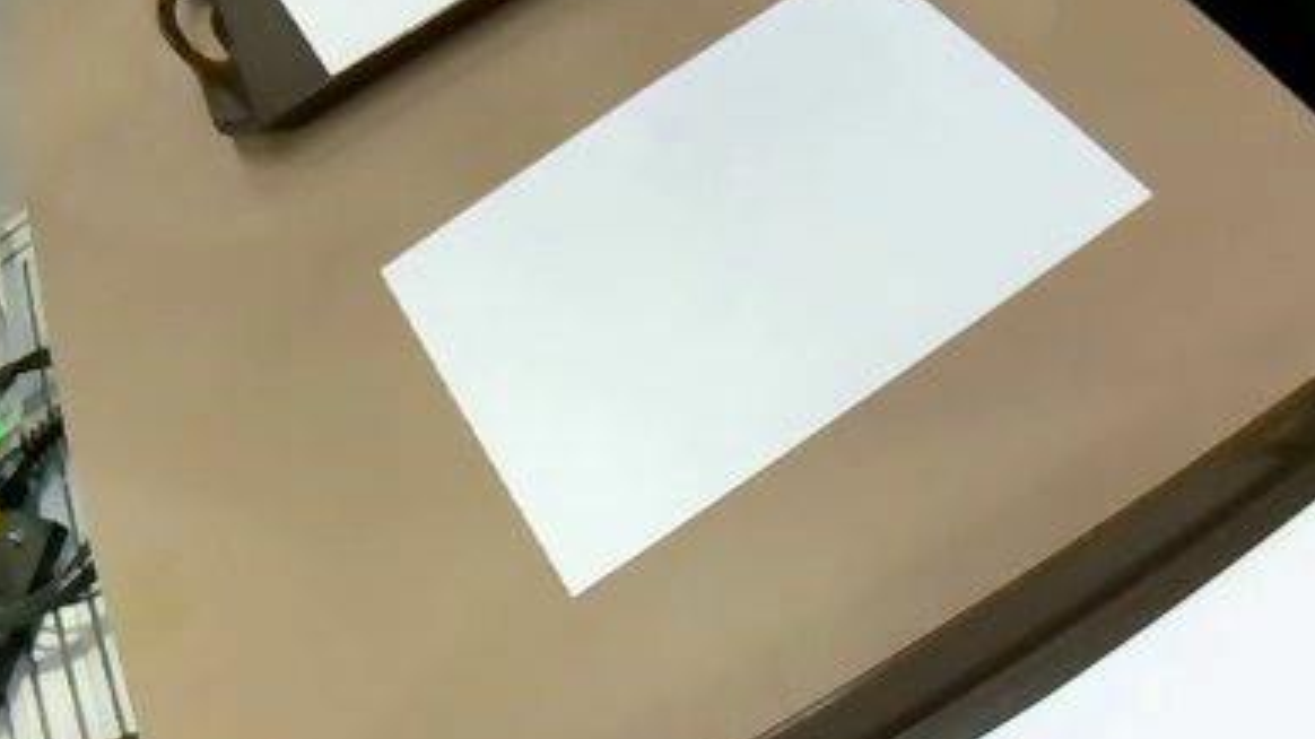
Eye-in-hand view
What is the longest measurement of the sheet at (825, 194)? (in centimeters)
29.3 centimetres

